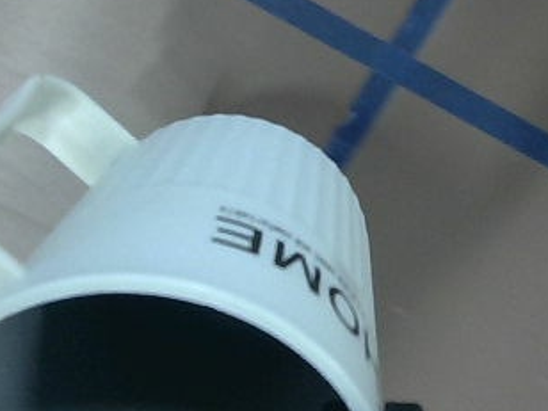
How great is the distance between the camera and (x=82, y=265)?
13.3 centimetres

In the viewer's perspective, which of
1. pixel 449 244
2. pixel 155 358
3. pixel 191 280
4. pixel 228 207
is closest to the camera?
pixel 191 280

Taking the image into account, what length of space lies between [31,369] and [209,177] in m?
0.06

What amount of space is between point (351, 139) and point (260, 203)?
118mm

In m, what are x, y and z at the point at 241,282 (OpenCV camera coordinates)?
(-0.005, 0.012, 0.134)

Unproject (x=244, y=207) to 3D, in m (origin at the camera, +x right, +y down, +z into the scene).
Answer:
(-0.006, 0.000, 0.156)

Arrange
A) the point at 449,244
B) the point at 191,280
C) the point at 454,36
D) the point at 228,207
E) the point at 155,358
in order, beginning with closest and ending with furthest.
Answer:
the point at 191,280
the point at 228,207
the point at 155,358
the point at 454,36
the point at 449,244

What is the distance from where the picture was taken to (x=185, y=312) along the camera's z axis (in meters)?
0.24

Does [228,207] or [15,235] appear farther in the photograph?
[15,235]

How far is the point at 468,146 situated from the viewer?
0.894 feet

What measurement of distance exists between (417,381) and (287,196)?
0.502 feet

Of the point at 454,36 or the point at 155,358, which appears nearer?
the point at 155,358

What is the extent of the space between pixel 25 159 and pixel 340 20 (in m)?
0.11

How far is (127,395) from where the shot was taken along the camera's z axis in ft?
0.68

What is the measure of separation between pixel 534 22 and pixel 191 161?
0.14 meters

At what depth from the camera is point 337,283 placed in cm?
15.4

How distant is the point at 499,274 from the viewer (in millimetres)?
286

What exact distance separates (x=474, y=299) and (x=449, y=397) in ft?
0.13

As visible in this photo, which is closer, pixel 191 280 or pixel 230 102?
pixel 191 280

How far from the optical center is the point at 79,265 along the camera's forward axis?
0.13 m

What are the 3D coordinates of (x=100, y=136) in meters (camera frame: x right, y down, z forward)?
(-0.049, -0.020, 0.236)

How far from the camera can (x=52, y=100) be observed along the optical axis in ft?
0.77

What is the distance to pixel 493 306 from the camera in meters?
0.29
